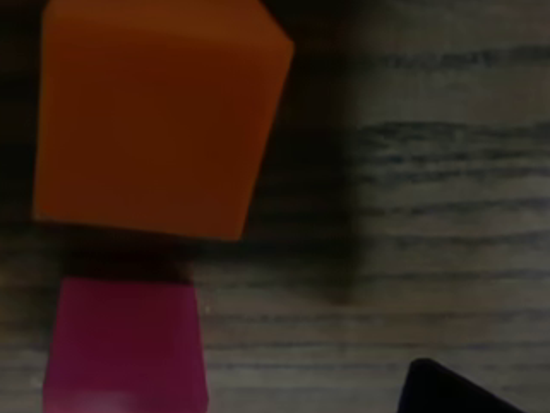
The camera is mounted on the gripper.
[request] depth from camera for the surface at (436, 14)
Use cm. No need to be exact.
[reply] 9 cm
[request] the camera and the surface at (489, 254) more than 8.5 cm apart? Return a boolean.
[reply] True
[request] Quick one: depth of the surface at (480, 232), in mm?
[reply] 113 mm
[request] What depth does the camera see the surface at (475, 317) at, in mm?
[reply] 127 mm
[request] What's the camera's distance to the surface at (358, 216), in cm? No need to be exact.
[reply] 11 cm
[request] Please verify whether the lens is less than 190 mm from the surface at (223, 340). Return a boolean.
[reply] True
